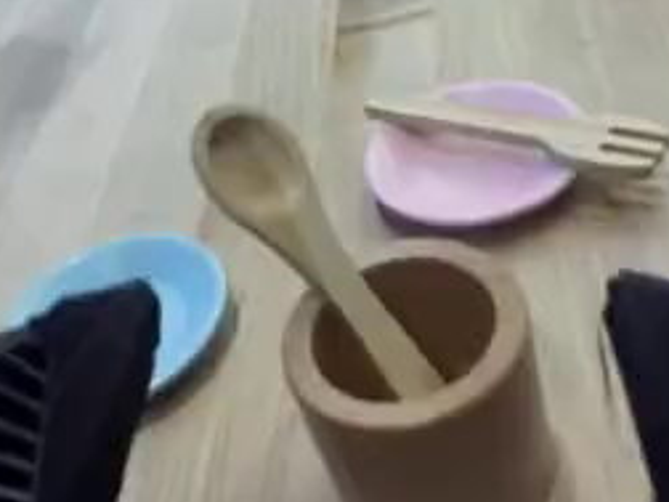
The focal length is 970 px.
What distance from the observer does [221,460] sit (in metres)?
0.28

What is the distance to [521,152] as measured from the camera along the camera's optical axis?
33.8cm

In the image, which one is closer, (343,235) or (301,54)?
(343,235)

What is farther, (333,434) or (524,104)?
(524,104)

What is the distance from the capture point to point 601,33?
1.273 ft

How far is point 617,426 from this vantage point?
0.25 metres

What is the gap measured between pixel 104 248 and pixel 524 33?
19.2cm

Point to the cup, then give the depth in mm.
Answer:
(423, 447), 206 mm

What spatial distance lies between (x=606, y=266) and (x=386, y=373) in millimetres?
101

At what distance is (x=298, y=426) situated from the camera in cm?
28.1

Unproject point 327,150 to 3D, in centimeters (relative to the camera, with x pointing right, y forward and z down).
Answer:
(-0.2, 37.6, -3.9)

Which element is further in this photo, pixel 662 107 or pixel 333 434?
pixel 662 107

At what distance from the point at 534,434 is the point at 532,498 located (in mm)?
18

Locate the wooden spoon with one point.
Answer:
[290, 229]

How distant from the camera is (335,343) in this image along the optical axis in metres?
0.24

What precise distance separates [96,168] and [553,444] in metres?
0.24

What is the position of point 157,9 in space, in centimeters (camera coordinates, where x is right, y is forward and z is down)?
(-9.0, 50.3, -12.5)

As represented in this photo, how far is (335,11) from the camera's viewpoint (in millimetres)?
455

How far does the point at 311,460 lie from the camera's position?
0.27m
